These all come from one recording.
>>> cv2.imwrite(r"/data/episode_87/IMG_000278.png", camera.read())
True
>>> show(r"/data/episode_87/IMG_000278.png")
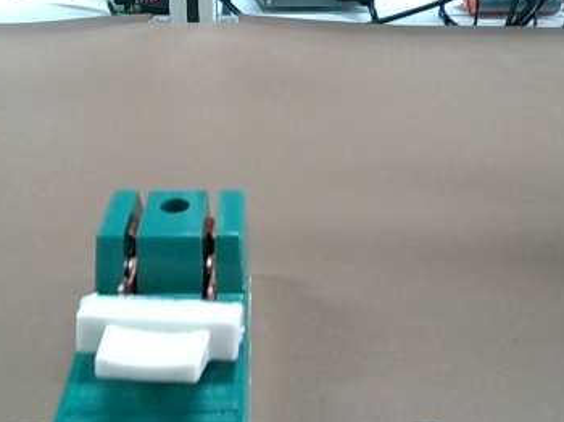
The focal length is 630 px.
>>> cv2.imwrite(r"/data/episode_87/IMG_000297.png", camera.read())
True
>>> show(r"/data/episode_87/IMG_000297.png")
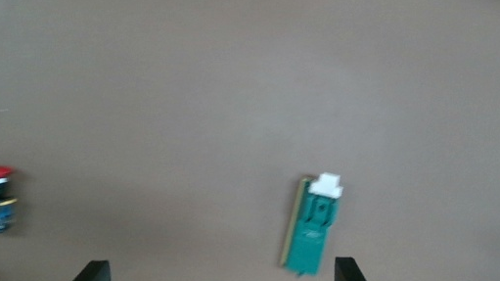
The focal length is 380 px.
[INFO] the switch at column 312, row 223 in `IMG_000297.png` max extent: 14 centimetres
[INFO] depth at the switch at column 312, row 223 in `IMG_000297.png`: 49 centimetres
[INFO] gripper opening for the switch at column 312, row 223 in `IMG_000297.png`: 5 centimetres
